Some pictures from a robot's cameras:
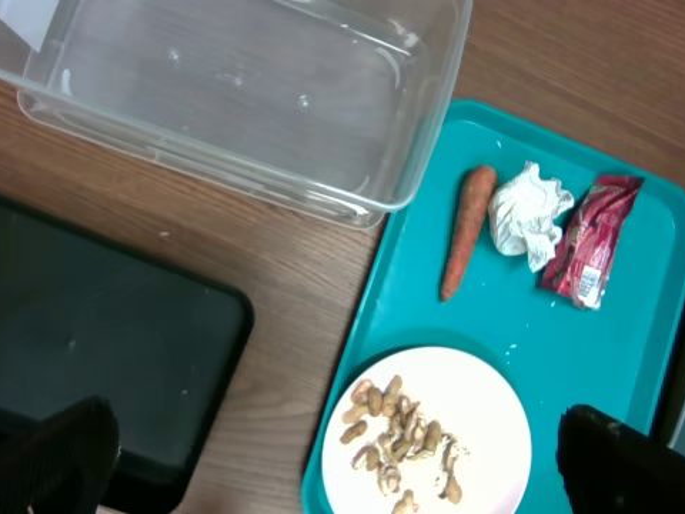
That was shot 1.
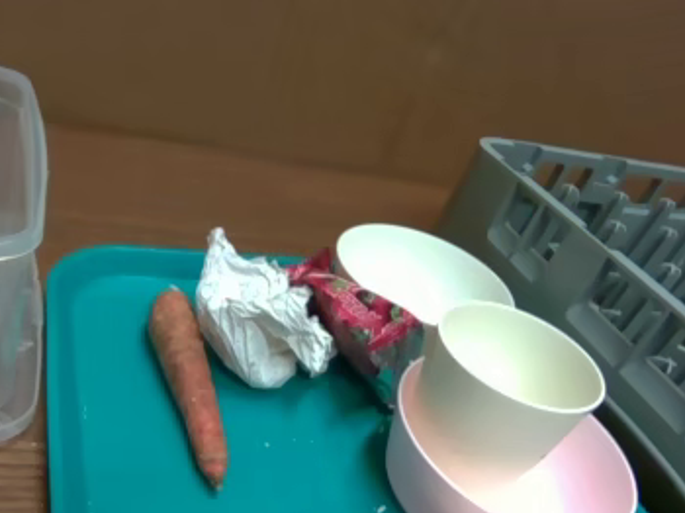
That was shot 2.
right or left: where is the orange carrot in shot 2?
left
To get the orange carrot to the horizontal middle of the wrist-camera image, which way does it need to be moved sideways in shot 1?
left
